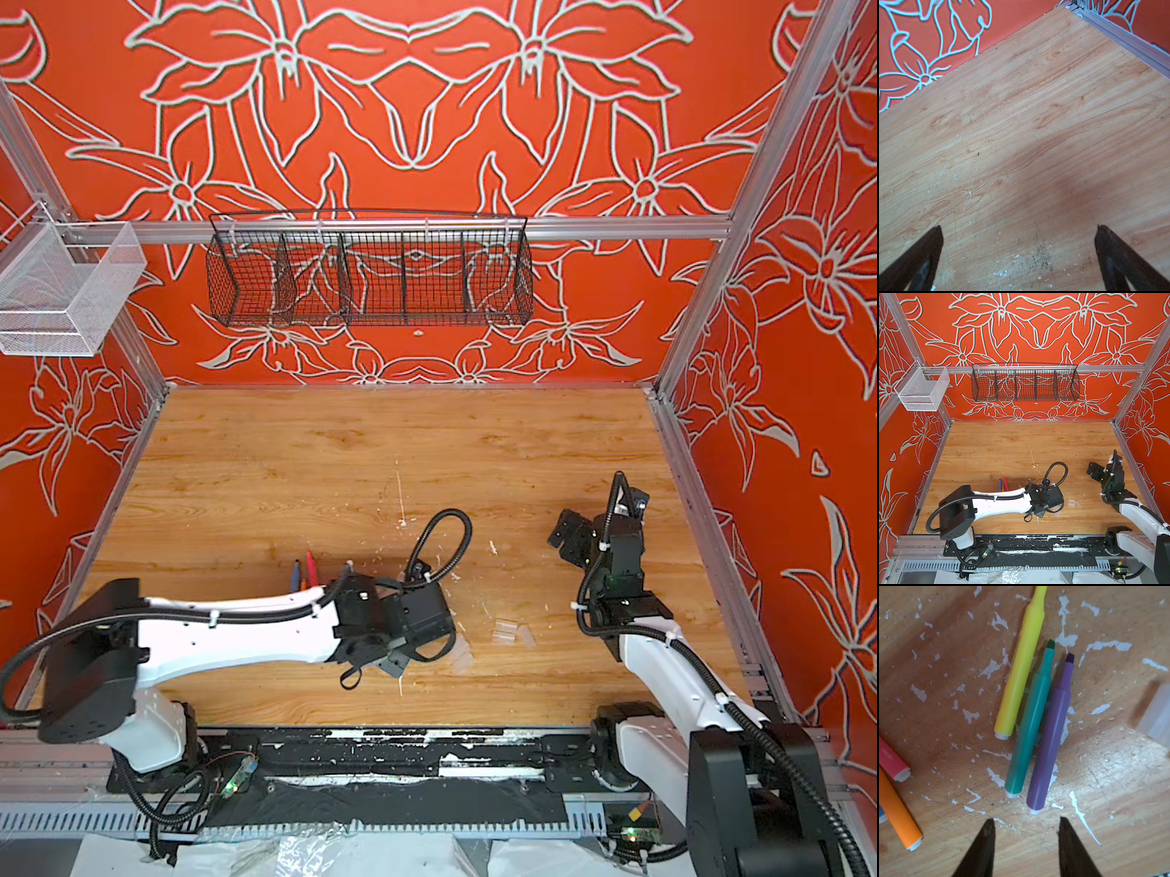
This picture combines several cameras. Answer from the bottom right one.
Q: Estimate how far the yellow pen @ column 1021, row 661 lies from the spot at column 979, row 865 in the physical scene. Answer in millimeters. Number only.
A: 120
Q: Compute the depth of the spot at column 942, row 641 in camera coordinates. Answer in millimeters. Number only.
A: 156
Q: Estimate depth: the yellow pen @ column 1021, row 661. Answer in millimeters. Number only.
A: 134
